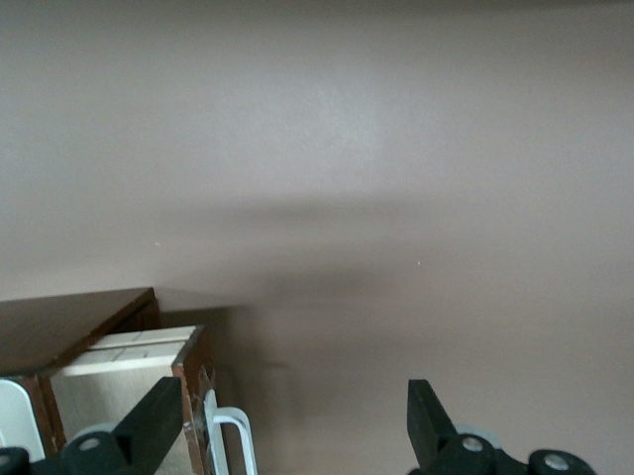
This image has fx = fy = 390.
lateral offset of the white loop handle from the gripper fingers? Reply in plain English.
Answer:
For the fingers to line up with the white loop handle, the hand should shift 85mm left.
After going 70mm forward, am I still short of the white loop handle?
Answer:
Yes
